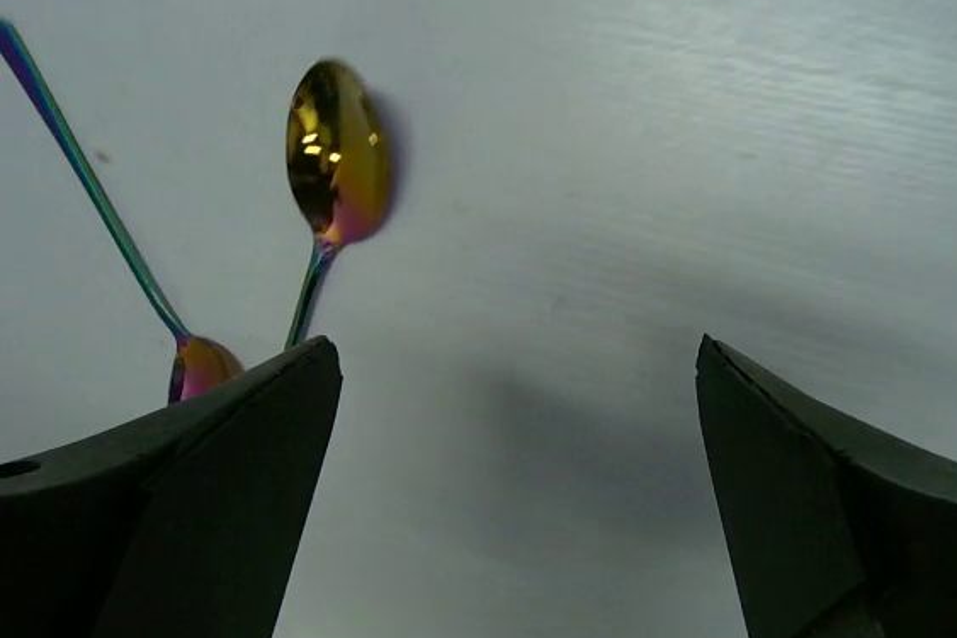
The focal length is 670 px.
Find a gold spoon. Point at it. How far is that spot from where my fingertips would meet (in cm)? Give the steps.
Where the fingertips would meet: at (516, 356), depth ≈ 14.9 cm
Gold spoon: at (337, 145), depth ≈ 21.4 cm
Ahead = object depth - fingertip depth = 21.4 - 14.9 = 6.5 cm
Right of the fingertips ≈ -6.0 cm
Down from the fingertips ≈ -6.1 cm
Distance = sqrt(ahead^2 + right^2 + down^2) = sqrt(6.5^2 + (-6.0)^2 + (-6.1)^2) = 10.7 cm
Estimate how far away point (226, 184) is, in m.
0.26
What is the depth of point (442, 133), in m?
0.23
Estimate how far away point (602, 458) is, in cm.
23.3
